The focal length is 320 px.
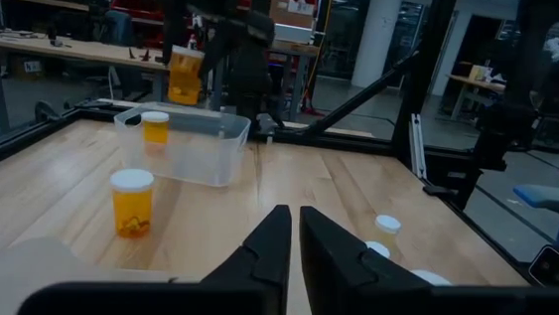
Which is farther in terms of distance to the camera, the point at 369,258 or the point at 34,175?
the point at 34,175

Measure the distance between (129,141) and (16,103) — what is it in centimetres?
356.7

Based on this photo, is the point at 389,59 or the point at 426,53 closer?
the point at 426,53

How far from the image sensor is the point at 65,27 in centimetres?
308.6

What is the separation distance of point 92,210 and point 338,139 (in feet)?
1.85

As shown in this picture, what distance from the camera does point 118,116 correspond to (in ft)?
1.73

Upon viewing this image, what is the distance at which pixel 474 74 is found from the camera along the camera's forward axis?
4422 millimetres

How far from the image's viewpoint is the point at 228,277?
59 millimetres

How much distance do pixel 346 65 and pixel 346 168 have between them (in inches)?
180.98

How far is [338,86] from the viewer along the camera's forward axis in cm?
490.1

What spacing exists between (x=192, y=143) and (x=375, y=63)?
16.074 feet

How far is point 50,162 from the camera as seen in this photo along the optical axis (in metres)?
0.50

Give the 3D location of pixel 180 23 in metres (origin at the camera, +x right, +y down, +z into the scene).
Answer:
(-0.127, -0.172, 0.413)

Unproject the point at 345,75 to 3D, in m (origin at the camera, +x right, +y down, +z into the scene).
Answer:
(1.003, -1.263, 5.010)

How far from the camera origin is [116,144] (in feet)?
1.97

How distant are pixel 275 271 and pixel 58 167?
1.796 feet

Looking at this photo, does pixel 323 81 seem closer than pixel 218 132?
No

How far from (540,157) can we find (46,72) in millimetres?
6499

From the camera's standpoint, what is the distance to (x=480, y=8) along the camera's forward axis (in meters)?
4.58

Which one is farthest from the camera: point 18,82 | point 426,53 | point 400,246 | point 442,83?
point 442,83

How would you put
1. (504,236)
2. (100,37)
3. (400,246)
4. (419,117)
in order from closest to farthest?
(400,246), (419,117), (504,236), (100,37)

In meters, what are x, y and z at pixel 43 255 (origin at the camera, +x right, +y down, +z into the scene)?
(-0.238, 0.099, 0.311)

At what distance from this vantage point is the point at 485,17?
4.59m
